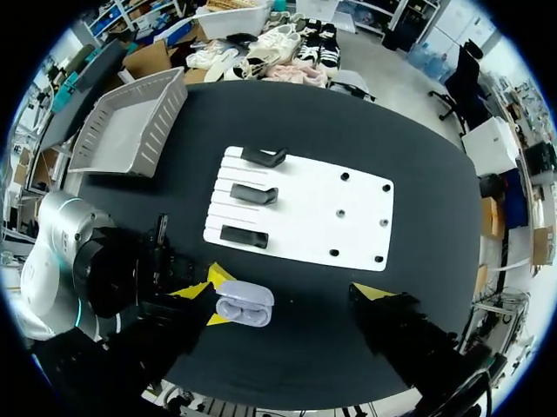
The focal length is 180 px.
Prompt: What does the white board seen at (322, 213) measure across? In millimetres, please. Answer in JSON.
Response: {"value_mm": 159}

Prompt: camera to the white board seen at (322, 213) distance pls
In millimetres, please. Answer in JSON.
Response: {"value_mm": 274}

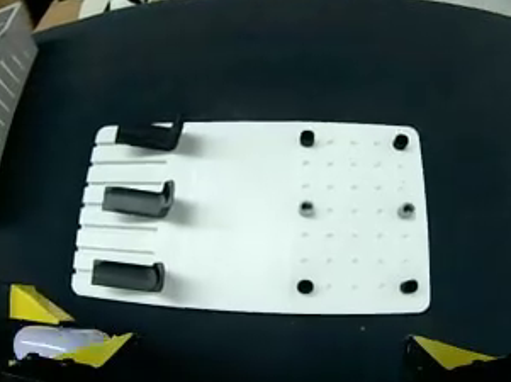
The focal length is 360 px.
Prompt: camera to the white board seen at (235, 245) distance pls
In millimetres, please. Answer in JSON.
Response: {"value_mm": 278}

